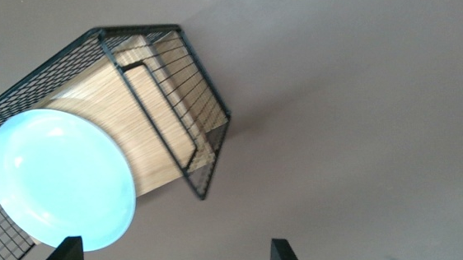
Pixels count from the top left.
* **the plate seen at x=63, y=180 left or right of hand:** Left.
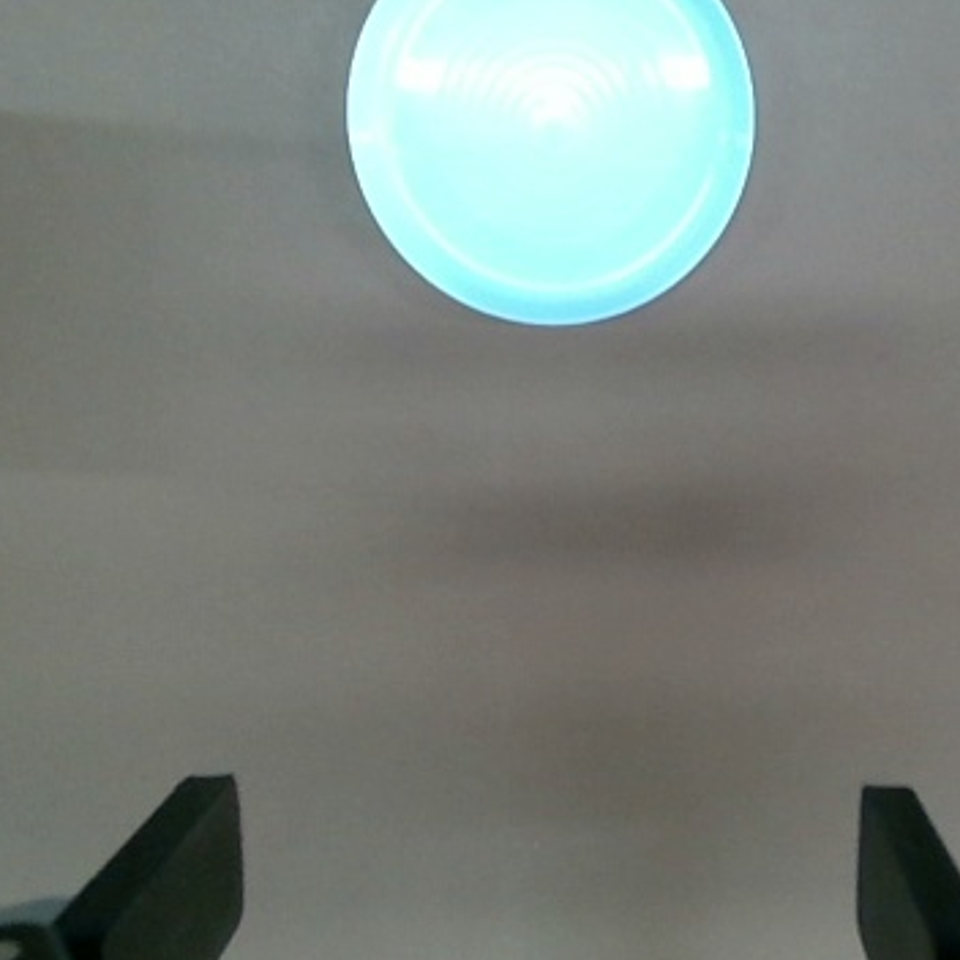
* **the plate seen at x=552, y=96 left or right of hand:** Left.
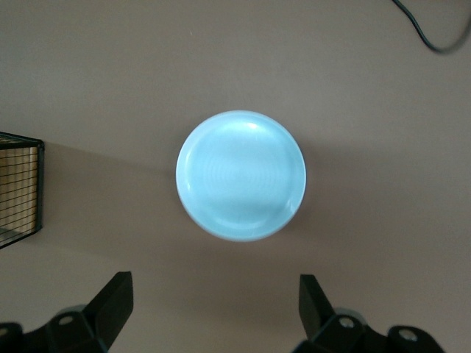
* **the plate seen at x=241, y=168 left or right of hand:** Right.
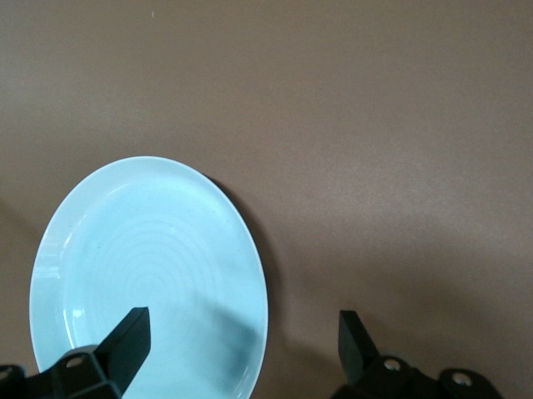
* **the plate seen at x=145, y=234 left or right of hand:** Left.
